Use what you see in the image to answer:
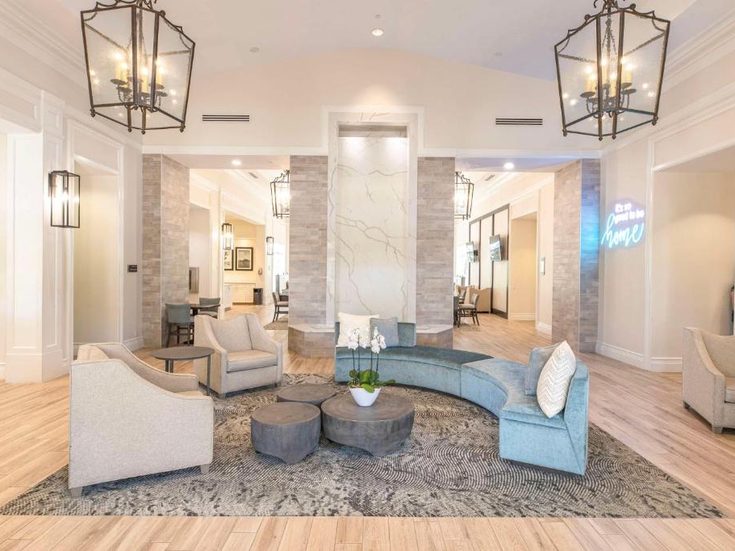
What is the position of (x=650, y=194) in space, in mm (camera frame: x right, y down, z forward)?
(4077, -1172, 5916)

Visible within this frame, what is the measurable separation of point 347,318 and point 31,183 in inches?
162

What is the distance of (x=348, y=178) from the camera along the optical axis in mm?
7137

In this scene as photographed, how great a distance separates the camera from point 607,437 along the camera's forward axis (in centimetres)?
355

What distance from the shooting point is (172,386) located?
337 centimetres

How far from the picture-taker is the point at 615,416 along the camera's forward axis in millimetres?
4094

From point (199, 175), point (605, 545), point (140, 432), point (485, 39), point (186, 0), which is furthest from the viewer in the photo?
point (199, 175)

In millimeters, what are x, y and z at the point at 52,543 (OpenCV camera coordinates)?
(-1628, 1383, 2157)

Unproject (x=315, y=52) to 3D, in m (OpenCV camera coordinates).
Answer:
(-0.85, -3.68, 6.83)

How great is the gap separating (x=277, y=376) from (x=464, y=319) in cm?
791

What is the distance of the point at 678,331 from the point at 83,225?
905 centimetres

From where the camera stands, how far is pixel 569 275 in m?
7.38

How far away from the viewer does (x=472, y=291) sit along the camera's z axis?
1210 cm

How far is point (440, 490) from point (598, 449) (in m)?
1.52

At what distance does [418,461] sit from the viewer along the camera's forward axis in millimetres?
3101

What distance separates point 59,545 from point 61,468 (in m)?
0.99

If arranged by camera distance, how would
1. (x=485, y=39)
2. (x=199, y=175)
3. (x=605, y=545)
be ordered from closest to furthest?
(x=605, y=545), (x=485, y=39), (x=199, y=175)

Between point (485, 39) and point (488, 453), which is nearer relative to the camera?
point (488, 453)

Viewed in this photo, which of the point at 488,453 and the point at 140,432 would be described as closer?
the point at 140,432

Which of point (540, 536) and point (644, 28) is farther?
point (644, 28)

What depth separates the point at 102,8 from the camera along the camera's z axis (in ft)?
9.60

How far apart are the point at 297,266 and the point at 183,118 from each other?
12.1ft

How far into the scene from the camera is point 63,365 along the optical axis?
533 centimetres
